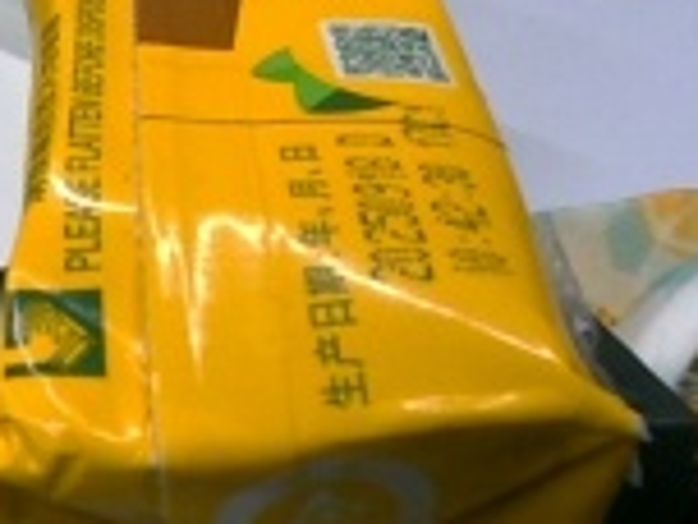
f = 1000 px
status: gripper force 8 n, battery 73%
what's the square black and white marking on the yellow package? it's a qr code.
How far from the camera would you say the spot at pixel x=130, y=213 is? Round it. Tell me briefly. Estimated at 0.08 m.
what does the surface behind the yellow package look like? it's a plain, pale whitish surface.
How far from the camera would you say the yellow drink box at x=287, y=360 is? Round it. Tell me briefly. I'd say 0.07 m.
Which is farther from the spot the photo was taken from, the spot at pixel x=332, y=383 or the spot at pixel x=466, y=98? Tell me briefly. The spot at pixel x=466, y=98 sits farther back.
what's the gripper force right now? the gripper force is 8 n.
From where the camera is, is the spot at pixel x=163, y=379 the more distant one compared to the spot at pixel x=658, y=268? No
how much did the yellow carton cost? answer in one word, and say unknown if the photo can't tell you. unknown
